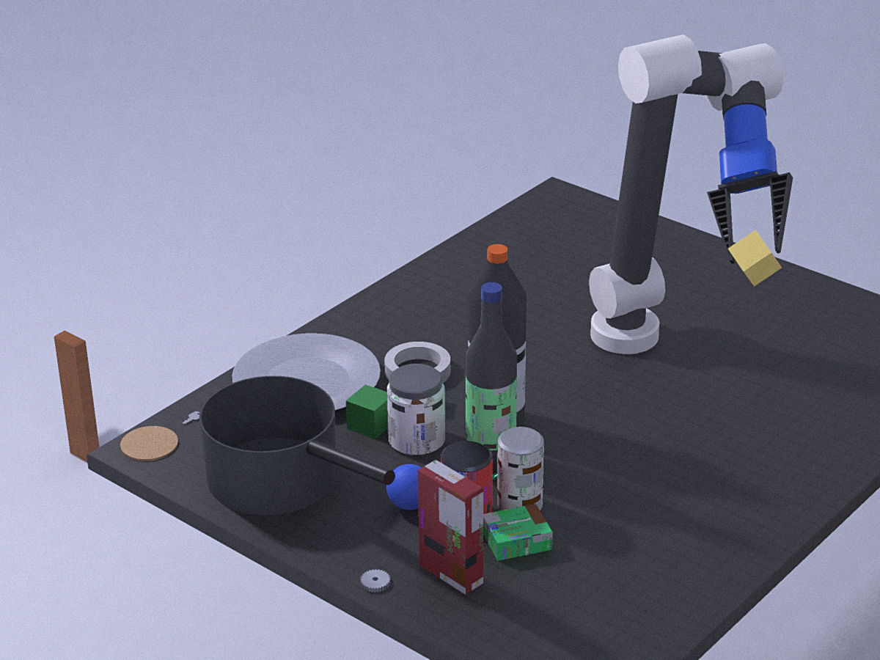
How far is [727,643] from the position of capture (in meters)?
3.888

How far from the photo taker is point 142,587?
13.317 feet

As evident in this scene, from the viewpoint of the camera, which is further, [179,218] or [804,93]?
[804,93]

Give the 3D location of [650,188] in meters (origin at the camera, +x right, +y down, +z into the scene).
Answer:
(0.329, -0.221, 2.966)

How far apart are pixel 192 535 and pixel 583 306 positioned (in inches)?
52.30

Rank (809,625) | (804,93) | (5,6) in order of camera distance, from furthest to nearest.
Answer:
1. (5,6)
2. (804,93)
3. (809,625)

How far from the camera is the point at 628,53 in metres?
2.844

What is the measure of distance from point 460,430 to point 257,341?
2003mm

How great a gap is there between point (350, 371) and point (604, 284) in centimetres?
43.7

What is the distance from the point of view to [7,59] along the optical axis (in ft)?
21.089

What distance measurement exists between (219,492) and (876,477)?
3.214ft

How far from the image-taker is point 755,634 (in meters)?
3.910

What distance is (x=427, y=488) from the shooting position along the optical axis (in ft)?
8.490

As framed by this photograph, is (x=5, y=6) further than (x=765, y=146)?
Yes

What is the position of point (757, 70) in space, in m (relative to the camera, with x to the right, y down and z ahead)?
(0.481, -0.393, 2.870)

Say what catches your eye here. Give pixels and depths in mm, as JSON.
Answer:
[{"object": "can", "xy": [520, 468], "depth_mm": 2714}, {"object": "ball", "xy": [405, 487], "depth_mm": 2745}]

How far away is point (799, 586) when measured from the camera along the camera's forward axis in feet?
13.251

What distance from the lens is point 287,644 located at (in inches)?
153.58
